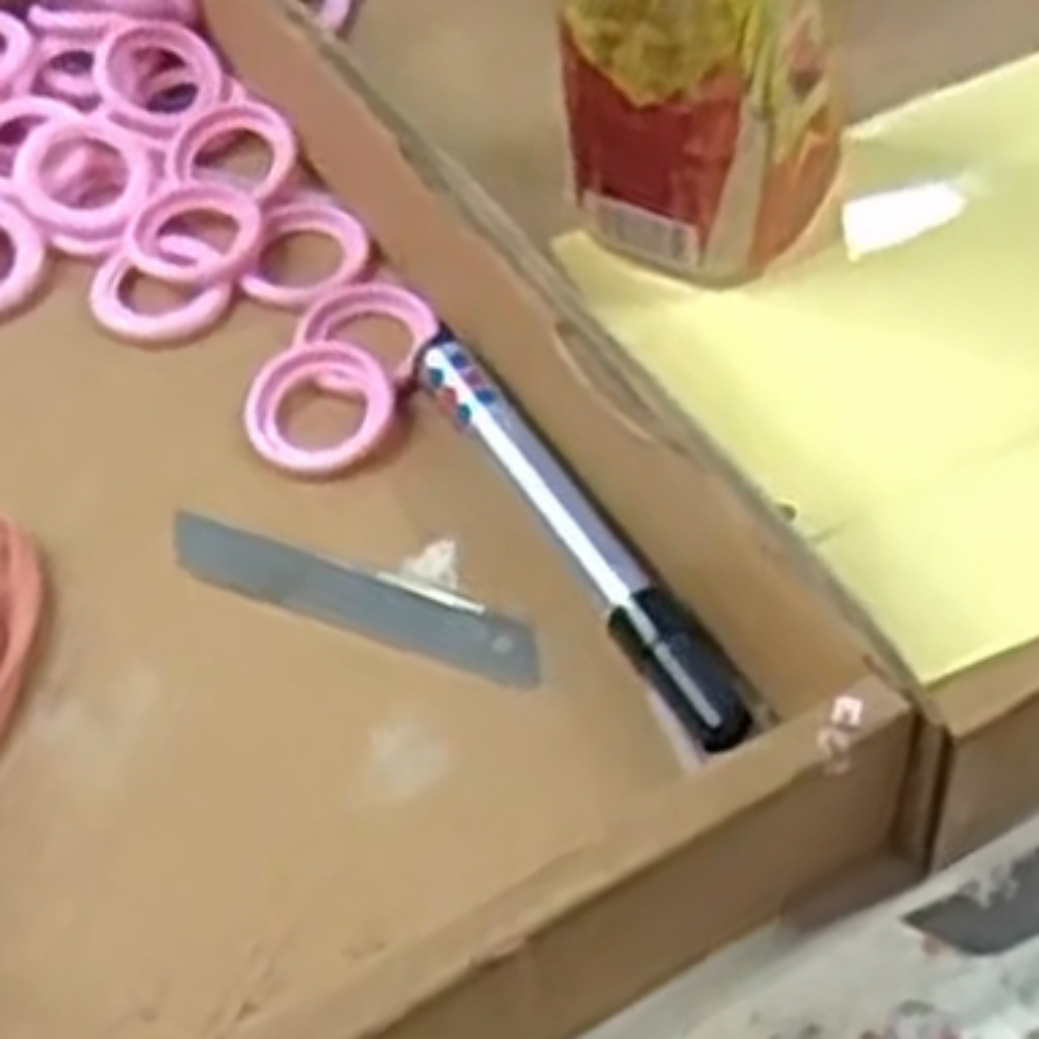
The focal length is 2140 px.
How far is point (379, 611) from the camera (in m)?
0.51
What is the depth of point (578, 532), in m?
0.50
